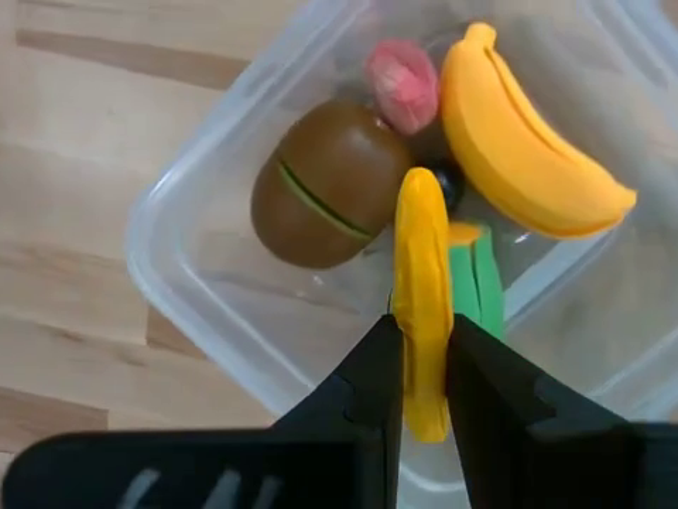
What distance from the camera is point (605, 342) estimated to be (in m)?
0.22

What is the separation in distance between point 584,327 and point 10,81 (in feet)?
0.96

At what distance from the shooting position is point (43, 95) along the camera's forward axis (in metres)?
0.23

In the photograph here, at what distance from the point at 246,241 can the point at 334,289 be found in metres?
0.05

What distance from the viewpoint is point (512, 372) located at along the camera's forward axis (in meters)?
0.07

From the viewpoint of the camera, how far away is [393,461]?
74 mm

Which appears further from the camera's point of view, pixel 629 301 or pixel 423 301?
pixel 629 301

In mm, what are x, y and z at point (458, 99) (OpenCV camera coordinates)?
(44, -56, 164)

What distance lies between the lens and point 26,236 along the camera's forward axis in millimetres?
246

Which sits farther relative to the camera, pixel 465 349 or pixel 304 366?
pixel 304 366

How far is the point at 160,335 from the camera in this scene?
25.1cm

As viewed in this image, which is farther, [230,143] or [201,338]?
[201,338]

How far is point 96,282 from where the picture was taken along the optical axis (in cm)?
24.8

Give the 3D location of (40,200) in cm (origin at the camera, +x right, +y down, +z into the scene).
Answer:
(-14.5, -2.7, 23.9)

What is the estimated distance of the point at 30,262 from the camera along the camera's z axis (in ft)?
0.82

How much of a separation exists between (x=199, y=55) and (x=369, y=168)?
104 millimetres

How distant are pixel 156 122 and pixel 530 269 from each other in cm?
18.6

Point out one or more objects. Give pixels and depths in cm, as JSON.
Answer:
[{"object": "tupperware", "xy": [192, 304], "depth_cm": 24.4}]
